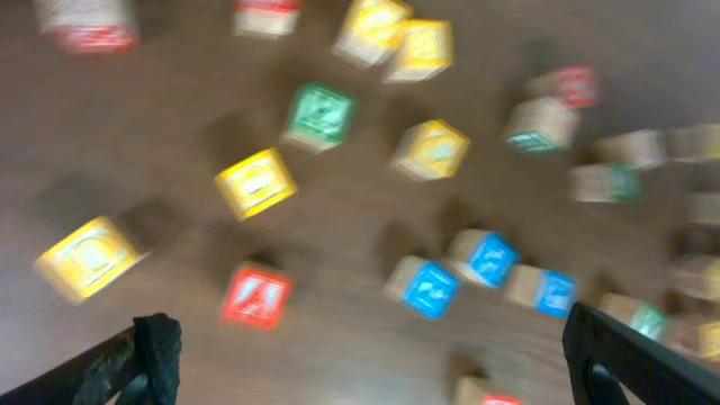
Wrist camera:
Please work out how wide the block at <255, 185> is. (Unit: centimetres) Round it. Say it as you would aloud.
Three centimetres
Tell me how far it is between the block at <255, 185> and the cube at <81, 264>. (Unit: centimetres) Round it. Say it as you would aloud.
Ten centimetres
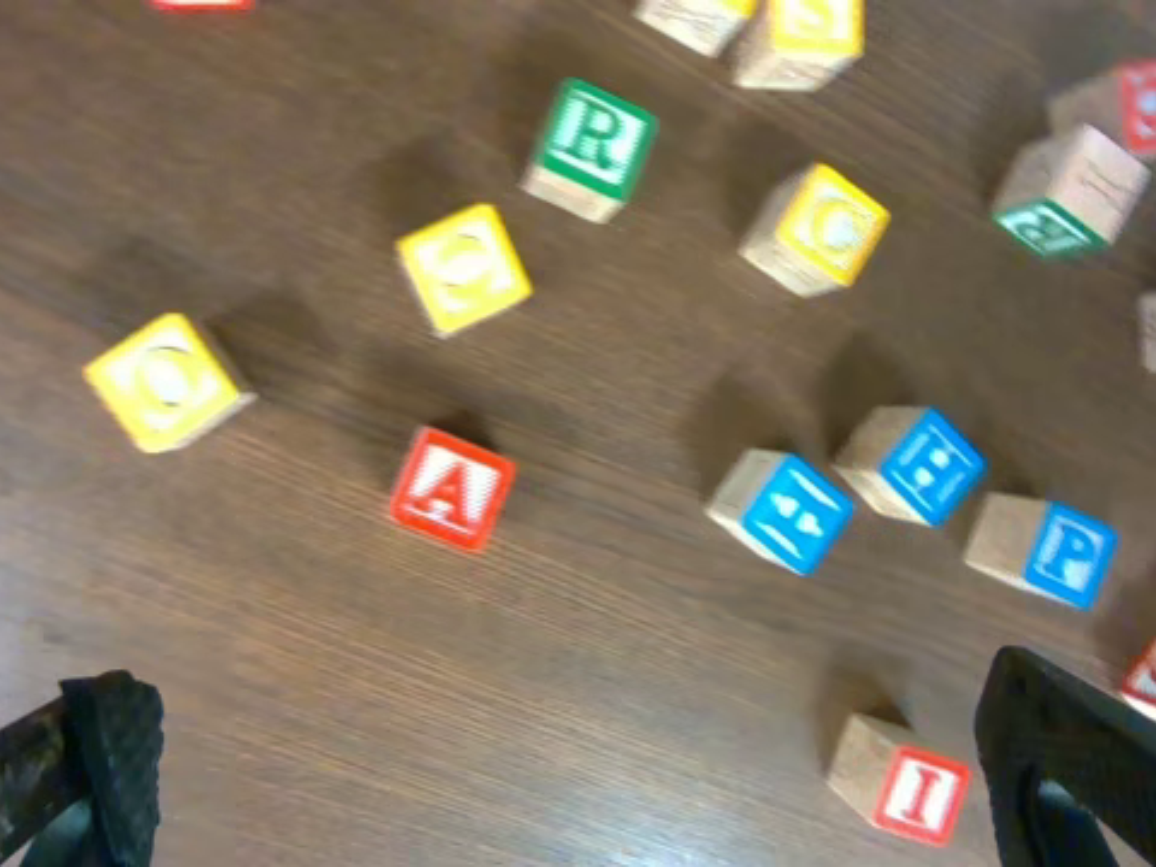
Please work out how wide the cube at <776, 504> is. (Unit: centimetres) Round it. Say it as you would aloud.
Four centimetres
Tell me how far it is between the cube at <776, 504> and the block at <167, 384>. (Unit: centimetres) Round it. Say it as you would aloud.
Nineteen centimetres
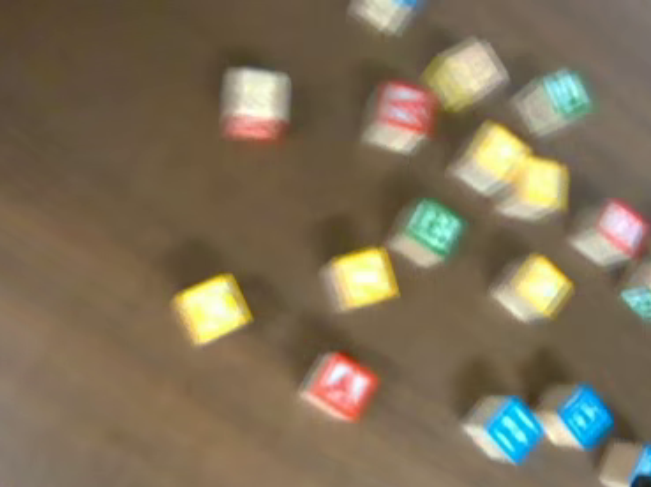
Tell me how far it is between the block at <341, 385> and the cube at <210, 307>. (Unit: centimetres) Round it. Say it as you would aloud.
Nine centimetres
